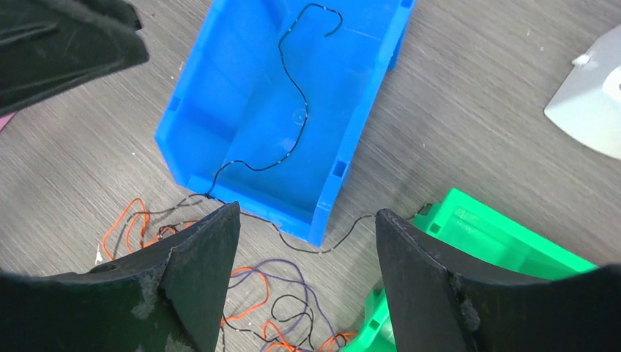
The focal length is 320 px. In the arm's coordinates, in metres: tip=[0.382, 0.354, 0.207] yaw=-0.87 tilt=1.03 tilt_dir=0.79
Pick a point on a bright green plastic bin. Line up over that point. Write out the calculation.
Bright green plastic bin: at (542, 257)
Where the gripper would land: (324, 216)
Error right in the picture ~ 0.168 m
Error up in the picture ~ -0.030 m
Picture right, in the arm's axes = (cos(yaw), sin(yaw)) = (cos(-0.87), sin(-0.87)) = (0.645, -0.764)
Picture up, in the arm's axes = (-sin(yaw), cos(yaw)) = (0.764, 0.645)
Move = error right * picture right + error up * picture up = 0.168 * (0.645, -0.764) + (-0.030) * (0.764, 0.645) = (0.085, -0.148) m
Goal = tip + move = (0.382, 0.354) + (0.085, -0.148) = (0.467, 0.206) m
Distance to move = sqrt(0.085**2 + (-0.148)**2) = 0.171 m
Lined up before moving (within 0.02 m)? 0.171 >= 0.02, so no
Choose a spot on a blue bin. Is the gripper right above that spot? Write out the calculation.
Blue bin: at (233, 115)
Where the gripper would land: (324, 216)
Error right in the picture ~ -0.105 m
Error up in the picture ~ 0.107 m
Picture right, in the arm's axes = (cos(yaw), sin(yaw)) = (cos(-0.87), sin(-0.87)) = (0.645, -0.764)
Picture up, in the arm's axes = (-sin(yaw), cos(yaw)) = (0.764, 0.645)
Move = error right * picture right + error up * picture up = -0.105 * (0.645, -0.764) + 0.107 * (0.764, 0.645) = (0.014, 0.149) m
Goal = tip + move = (0.382, 0.354) + (0.014, 0.149) = (0.396, 0.503) m
Distance to move = sqrt(0.014**2 + 0.149**2) = 0.150 m
Lined up (within 0.02 m)? 0.150 >= 0.02, so no
